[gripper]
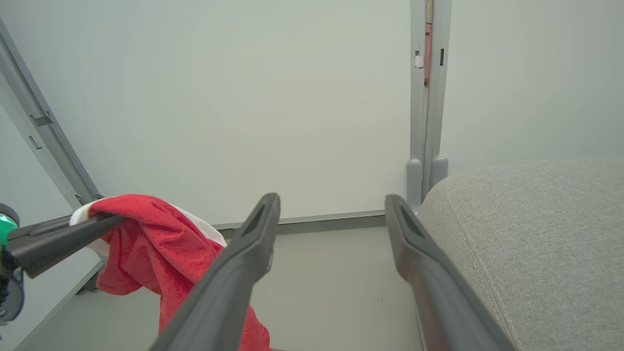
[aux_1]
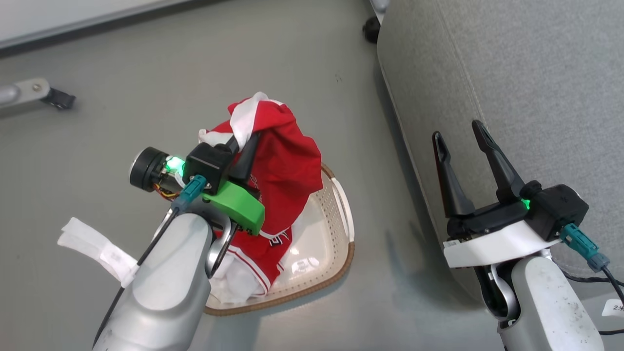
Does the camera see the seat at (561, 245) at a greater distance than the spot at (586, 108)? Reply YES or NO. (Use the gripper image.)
NO
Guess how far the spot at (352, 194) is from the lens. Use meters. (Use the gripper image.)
about 0.761 m
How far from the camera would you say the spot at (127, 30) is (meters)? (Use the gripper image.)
about 0.608 m
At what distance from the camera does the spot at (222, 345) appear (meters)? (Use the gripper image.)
about 0.062 m
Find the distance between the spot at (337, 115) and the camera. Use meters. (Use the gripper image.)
about 0.659 m
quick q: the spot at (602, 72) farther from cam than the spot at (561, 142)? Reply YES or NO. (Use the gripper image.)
NO
